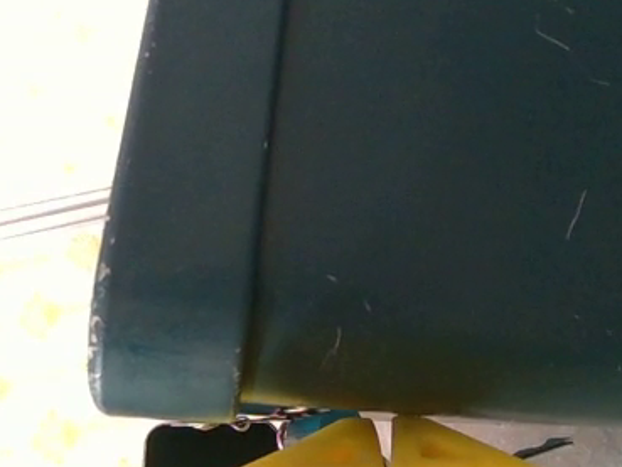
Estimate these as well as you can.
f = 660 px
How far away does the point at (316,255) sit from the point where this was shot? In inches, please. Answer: approximately 3.1 inches
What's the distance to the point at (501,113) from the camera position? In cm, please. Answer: approximately 8.5 centimeters
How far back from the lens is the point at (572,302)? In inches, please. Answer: approximately 3.1 inches
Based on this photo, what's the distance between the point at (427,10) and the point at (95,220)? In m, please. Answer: approximately 0.811 meters
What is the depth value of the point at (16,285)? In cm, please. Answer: approximately 82.4 centimeters
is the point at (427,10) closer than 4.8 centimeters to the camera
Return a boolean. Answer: false
